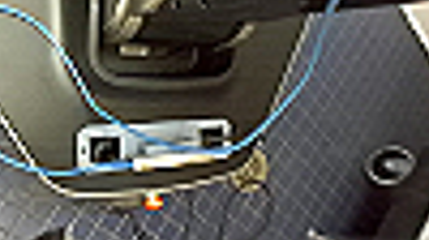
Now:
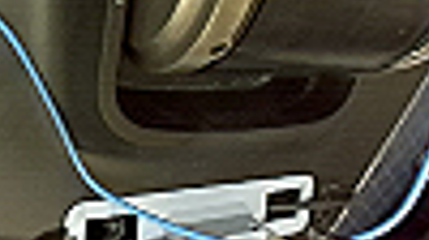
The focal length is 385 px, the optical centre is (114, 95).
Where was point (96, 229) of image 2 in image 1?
[95, 144]
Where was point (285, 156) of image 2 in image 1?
[207, 104]
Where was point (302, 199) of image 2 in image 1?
[224, 134]
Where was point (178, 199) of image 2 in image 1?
[145, 129]
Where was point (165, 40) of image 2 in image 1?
[117, 18]
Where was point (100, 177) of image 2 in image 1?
[95, 110]
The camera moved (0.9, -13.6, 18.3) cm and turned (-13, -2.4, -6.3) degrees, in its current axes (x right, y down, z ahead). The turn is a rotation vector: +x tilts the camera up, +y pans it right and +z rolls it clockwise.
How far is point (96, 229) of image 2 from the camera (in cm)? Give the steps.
Same point in image 1: (95, 144)
Lens distortion: small
With the camera's turn undone = (95, 144) rotated by (13, 2.4, 6.3) degrees = (111, 55)
Shift in y = 55 - 229 = -174 px
Pixels from centre = 55 - 95 = -40 px
Depth = (focal length · move down - pixels from centre · move ahead) / shift = (385 · (-13.6) - (-40) · 18.3) / (-174) = (-5236 - (-732)) / (-174) = -4504 / (-174) = 25.9 cm
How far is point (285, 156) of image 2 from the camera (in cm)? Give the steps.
Same point in image 1: (207, 104)
Lens distortion: small
With the camera's turn undone = (207, 104) rotated by (13, 2.4, 6.3) degrees = (229, 27)
Shift in y = 27 - 156 = -129 px
Pixels from centre = 27 - 95 = -68 px
Depth = (focal length · move down - pixels from centre · move ahead) / shift = (385 · (-13.6) - (-68) · 18.3) / (-129) = (-5236 - (-1244.4)) / (-129) = -3991.6 / (-129) = 30.9 cm
